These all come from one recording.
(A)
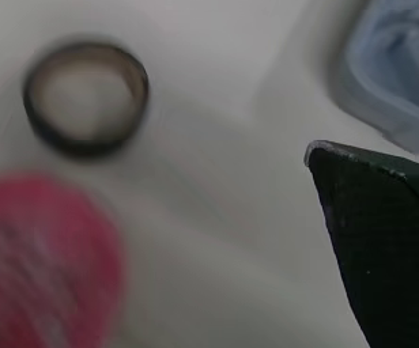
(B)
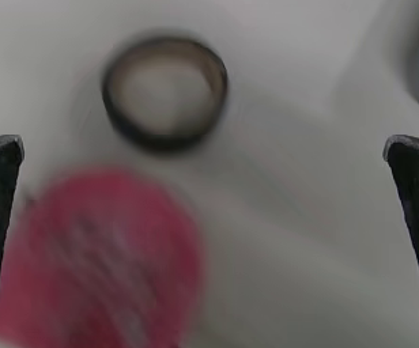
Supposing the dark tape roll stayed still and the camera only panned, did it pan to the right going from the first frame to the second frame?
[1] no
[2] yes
[1]
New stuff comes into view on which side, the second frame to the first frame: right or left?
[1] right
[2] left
[1]
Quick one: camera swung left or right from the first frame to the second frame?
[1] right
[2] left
[2]
